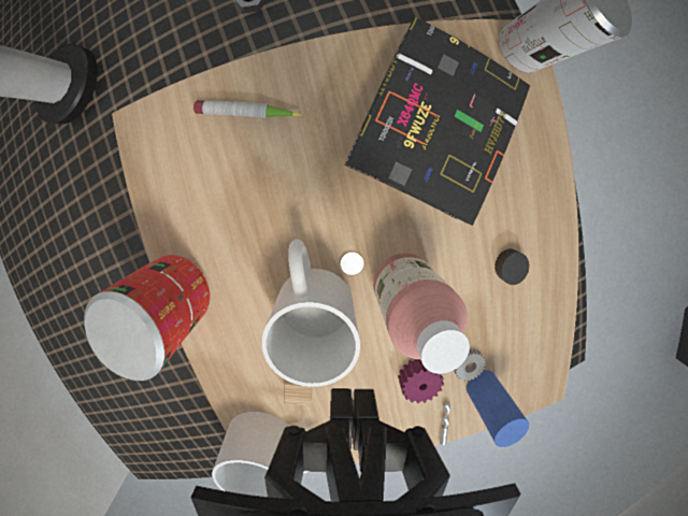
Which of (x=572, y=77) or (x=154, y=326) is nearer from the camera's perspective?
(x=154, y=326)

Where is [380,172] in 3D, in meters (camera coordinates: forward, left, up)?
(0.231, -0.026, 0.062)

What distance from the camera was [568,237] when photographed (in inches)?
11.72

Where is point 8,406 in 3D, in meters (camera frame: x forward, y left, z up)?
(0.245, 0.465, -0.210)

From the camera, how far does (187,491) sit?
145.8 cm

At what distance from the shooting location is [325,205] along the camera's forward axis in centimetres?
28.1

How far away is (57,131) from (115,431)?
41.4cm

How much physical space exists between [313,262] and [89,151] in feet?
0.870

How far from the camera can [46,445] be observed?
0.924 feet

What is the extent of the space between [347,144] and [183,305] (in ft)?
0.625

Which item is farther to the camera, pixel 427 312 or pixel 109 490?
pixel 109 490

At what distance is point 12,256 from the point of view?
0.277 metres

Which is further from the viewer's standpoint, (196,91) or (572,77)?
(572,77)

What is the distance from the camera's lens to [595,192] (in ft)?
3.548

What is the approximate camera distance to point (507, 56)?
0.239 m

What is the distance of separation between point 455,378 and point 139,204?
0.380m

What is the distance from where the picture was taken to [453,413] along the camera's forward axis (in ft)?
1.147
